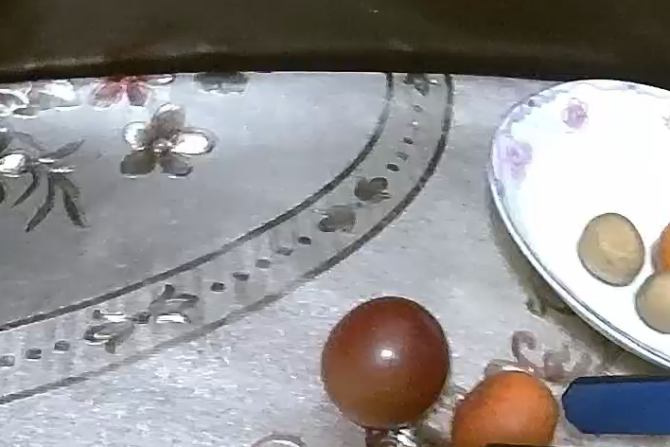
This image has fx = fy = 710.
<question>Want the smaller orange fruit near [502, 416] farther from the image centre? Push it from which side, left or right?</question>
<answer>Left</answer>
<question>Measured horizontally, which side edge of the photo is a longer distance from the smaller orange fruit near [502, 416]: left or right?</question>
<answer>Left</answer>
